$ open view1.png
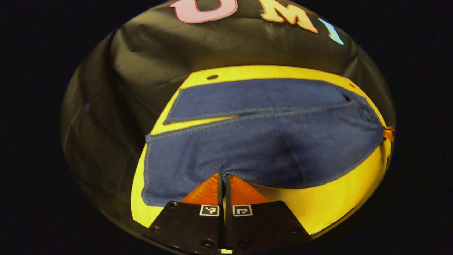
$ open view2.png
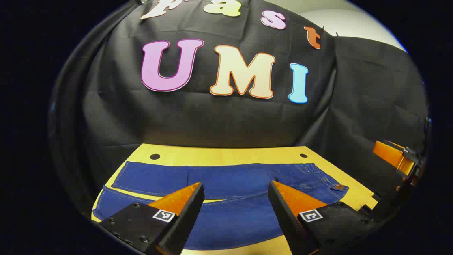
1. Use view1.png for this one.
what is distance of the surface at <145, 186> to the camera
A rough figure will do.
155 mm.
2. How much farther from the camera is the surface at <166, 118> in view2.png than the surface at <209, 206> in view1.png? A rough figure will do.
561 mm.
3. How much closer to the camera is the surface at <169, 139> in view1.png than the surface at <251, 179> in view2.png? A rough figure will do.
216 mm.
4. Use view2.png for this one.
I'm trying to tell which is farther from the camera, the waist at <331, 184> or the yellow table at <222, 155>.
The yellow table.
